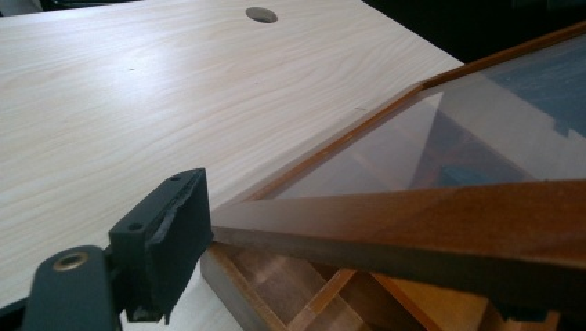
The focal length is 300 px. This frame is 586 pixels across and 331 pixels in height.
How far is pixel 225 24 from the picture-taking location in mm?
413

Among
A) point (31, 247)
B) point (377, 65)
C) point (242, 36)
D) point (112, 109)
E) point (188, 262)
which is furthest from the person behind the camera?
point (377, 65)

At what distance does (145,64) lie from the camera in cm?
32.3

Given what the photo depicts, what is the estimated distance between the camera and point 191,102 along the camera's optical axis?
0.302 meters

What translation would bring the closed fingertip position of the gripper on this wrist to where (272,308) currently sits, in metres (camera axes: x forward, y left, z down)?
(0.082, 0.023, 0.086)

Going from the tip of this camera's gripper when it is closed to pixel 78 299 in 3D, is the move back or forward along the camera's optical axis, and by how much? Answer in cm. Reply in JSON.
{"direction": "back", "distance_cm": 6.2}

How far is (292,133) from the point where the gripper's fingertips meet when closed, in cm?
20.1

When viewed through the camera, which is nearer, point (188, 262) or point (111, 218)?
point (188, 262)

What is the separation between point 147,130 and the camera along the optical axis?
26.7 centimetres

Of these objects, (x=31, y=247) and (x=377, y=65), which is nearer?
(x=31, y=247)

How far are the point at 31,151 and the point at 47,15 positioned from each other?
0.664 ft

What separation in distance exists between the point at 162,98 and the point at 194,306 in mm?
201

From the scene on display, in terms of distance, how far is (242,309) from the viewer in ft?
0.548

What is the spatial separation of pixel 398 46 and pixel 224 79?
1.051 ft

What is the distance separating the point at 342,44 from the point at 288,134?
22.8 centimetres

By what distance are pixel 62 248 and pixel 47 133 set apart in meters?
0.108

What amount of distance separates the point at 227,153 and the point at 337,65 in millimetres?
226

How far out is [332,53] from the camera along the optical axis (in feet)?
1.419

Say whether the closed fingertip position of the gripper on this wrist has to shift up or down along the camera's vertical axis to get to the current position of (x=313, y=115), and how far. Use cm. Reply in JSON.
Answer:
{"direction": "up", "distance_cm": 6.4}

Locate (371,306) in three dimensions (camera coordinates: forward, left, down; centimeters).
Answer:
(20.3, -5.3, 9.6)

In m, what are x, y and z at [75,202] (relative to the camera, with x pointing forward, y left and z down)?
(0.213, 0.156, 0.026)

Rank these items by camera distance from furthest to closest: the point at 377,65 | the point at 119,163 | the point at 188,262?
the point at 377,65 > the point at 119,163 > the point at 188,262

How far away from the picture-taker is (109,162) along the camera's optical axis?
23.9cm

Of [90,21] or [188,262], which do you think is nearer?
[188,262]

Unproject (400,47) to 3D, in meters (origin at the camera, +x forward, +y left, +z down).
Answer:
(0.501, -0.179, -0.199)

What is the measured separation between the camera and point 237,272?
0.532 feet

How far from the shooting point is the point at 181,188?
8.1 centimetres
